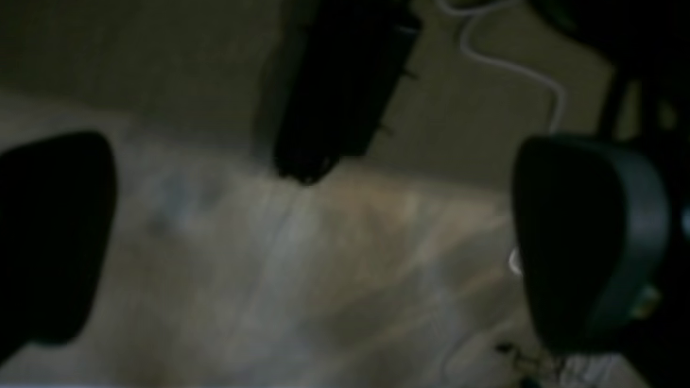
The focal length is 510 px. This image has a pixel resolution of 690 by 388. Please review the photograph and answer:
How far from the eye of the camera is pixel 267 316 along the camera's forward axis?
995 millimetres

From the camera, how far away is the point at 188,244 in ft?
2.738

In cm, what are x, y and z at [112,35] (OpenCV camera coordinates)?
(-28.0, -19.1, 60.4)

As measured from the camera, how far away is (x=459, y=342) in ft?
3.950

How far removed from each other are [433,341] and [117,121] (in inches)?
32.93

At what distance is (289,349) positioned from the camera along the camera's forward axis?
1.082 metres

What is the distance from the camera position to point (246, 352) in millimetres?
1052

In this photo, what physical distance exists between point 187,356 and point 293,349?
21.8 centimetres

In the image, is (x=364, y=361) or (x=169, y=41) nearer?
(x=169, y=41)

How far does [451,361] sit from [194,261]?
707 mm

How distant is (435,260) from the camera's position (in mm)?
1000

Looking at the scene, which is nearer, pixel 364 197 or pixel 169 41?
pixel 169 41

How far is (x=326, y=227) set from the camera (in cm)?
88.1

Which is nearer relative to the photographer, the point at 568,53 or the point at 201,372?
the point at 568,53

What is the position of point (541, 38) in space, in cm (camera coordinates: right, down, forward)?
(28.0, -22.3, 75.2)

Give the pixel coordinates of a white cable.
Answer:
(508,67)

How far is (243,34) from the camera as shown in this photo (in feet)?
2.107

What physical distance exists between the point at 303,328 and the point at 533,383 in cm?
76.3
